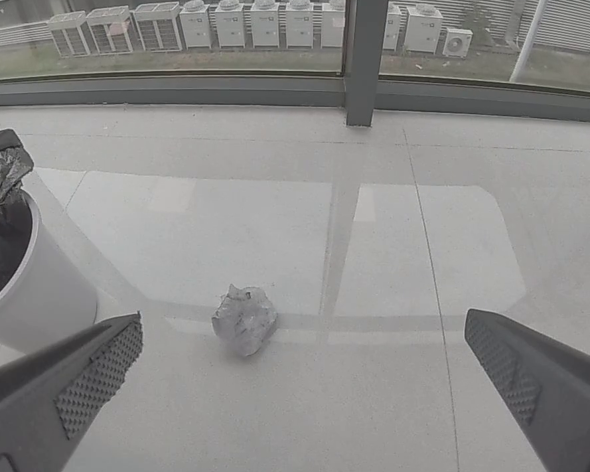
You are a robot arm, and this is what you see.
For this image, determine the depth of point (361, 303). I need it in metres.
Somewhere near 0.593 m.
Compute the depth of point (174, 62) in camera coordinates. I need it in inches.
Roughly 35.0 in from the viewpoint.
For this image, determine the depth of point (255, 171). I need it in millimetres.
The depth is 755 mm.
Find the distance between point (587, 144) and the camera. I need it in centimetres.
Maybe 77.8 cm.
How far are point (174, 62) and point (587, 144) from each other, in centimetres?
About 124.2 cm apart.
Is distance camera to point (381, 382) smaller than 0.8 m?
Yes
